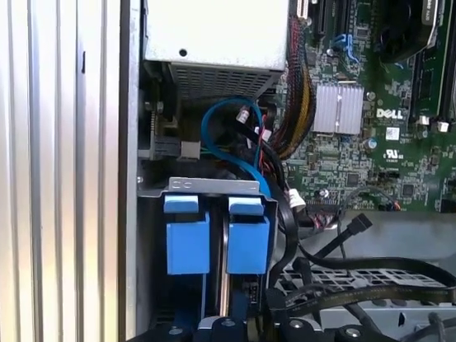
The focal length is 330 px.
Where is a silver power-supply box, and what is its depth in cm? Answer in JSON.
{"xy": [223, 49], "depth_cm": 14.1}
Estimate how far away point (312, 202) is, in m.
0.304
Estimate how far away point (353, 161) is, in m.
0.303
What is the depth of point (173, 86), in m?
0.176
